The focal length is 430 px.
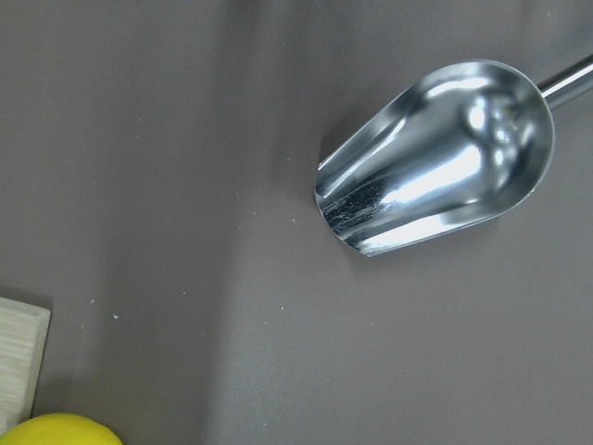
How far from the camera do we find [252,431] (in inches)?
12.22

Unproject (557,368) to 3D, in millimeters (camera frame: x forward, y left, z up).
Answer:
(309, -188, -107)

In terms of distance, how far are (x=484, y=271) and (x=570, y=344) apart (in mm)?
84

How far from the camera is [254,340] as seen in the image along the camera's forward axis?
0.306m

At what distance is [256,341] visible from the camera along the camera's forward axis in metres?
0.306

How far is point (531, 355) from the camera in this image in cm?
30.9

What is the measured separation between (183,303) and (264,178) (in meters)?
0.105

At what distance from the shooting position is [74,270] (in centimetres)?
30.1

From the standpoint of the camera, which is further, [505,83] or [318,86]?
[318,86]

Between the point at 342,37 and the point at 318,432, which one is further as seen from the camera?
the point at 318,432

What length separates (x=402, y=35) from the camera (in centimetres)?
29.1

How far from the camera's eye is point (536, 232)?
0.992 ft

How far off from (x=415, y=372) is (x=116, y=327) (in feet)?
0.710

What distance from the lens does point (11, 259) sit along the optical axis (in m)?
0.300

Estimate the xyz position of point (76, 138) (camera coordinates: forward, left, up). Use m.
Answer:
(0.294, 0.152, 0.057)

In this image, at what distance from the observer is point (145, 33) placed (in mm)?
289

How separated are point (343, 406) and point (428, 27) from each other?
0.272 meters

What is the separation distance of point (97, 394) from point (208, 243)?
0.446 ft

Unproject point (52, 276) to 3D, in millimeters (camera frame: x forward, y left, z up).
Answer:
(301, 173, -39)

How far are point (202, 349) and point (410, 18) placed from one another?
0.889 ft

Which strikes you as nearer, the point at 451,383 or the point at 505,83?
the point at 505,83
